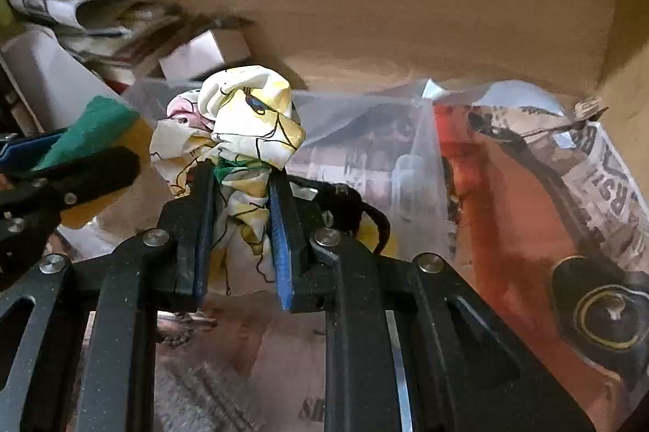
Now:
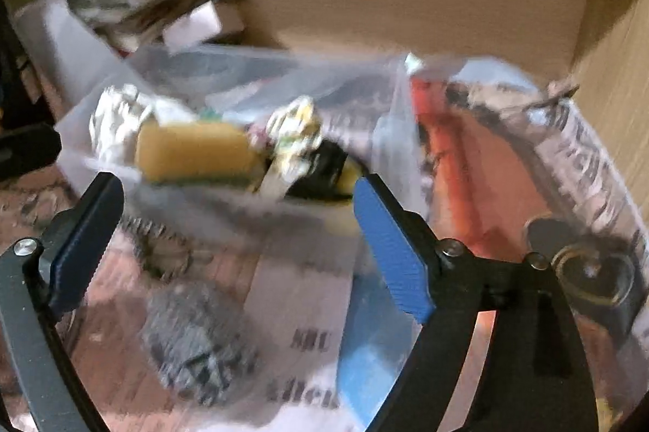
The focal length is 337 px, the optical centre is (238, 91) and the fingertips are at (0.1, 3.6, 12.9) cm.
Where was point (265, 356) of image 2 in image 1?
[270, 428]
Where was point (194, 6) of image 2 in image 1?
[194, 33]
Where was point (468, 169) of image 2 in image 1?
[493, 208]
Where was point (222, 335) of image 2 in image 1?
[224, 414]
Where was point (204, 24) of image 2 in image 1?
[206, 53]
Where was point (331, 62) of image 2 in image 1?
[345, 91]
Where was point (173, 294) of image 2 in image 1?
[172, 366]
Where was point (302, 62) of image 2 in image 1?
[313, 91]
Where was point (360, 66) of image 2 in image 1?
[377, 93]
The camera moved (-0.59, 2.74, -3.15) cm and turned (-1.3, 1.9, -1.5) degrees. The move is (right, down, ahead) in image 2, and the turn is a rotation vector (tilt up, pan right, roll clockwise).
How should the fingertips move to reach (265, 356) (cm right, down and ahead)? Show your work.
Same point in image 1: (270, 428)
Lens distortion: too large to triangulate
Depth ≈ 14.7 cm
Right of the camera ≈ 1.5 cm
Down from the camera ≈ 15.1 cm
Offset = (right, down, depth) − fingertips = (1.5, 15.1, 14.7) − (0.1, 3.6, 12.9) = (1.4, 11.5, 1.8) cm
Between the fingers? no
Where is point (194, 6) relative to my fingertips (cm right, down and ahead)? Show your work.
Same point in image 1: (194, 33)
Lens distortion: too large to triangulate
Depth ≈ 35.8 cm
Right of the camera ≈ -4.8 cm
Down from the camera ≈ -9.3 cm
Offset = (right, down, depth) − fingertips = (-4.8, -9.3, 35.8) − (0.1, 3.6, 12.9) = (-4.9, -12.9, 22.9) cm
Between the fingers? no
